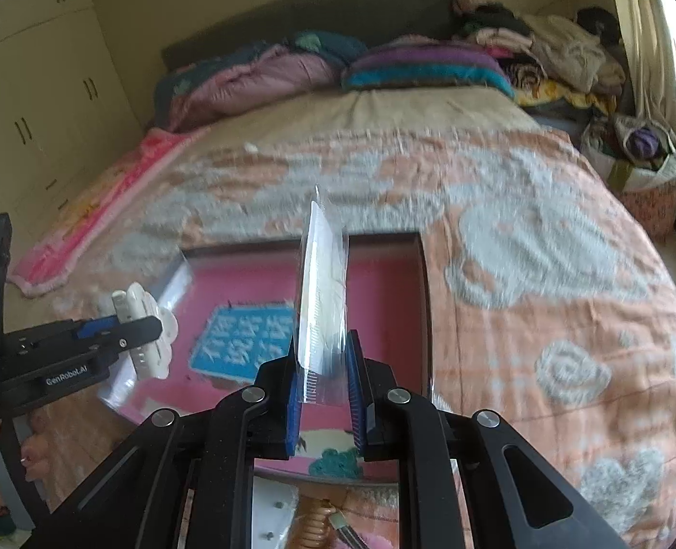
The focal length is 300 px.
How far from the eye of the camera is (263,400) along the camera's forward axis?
0.242 feet

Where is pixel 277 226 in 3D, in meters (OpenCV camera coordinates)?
(-0.085, -0.068, 0.402)

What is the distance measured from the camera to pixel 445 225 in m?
0.34

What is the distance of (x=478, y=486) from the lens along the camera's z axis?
50mm

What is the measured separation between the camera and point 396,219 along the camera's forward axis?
36.2cm

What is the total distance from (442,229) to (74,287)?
68.3 cm

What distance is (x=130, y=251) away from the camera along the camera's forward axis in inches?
17.93

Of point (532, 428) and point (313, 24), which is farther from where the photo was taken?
point (313, 24)

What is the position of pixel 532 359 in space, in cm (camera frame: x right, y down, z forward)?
(16.1, 7.1, 19.8)

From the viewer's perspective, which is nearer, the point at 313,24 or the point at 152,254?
the point at 152,254

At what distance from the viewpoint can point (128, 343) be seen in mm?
154

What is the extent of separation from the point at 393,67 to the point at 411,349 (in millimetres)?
995

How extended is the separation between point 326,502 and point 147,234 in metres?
0.54

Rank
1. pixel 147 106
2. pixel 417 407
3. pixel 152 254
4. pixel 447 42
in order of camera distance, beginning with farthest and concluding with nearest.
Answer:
pixel 147 106, pixel 447 42, pixel 152 254, pixel 417 407

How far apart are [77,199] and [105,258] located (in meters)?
0.97

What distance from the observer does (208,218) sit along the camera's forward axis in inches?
17.82

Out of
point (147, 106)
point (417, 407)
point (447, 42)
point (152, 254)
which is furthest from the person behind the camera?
point (147, 106)

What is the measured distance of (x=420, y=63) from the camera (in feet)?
2.62

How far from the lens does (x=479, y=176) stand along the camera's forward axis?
0.40 meters

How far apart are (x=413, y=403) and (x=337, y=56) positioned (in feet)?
4.18

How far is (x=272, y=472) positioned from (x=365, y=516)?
0.237ft

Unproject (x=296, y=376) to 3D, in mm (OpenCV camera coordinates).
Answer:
(-13, 32, 88)

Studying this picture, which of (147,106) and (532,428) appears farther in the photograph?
(147,106)
